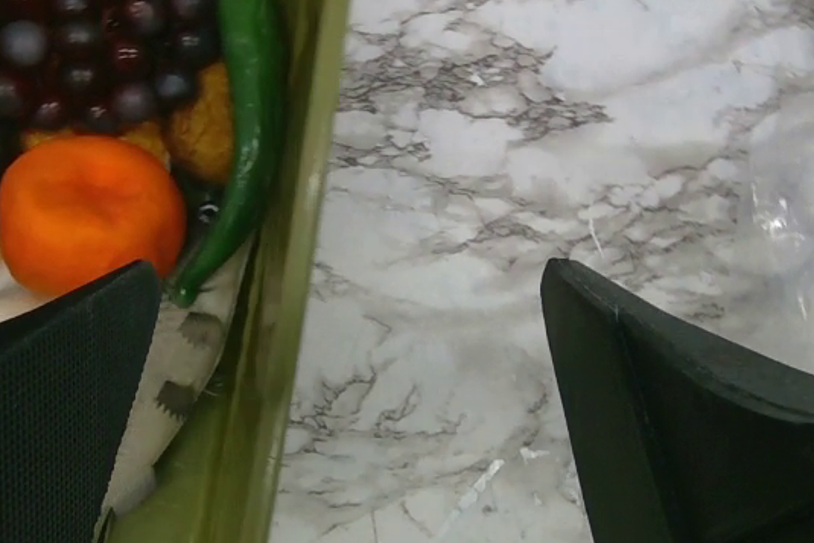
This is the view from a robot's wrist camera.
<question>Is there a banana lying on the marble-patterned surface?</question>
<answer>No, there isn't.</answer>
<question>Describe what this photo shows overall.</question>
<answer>A green-edged tray or container on the left holds an orange fruit, a long green pepper and a bunch of dark grapes. The rest of the view is a white surface with grey marble-like veins. Two dark gripper fingers reach in from the lower left and lower right.</answer>
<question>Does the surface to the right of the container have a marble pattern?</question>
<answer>Yes, it is white with grey marble-like veins.</answer>
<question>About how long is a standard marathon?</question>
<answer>About 42 kilometres</answer>
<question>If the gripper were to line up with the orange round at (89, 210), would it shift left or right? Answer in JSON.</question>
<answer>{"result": "left"}</answer>
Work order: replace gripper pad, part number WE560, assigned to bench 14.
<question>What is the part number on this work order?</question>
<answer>WE560</answer>
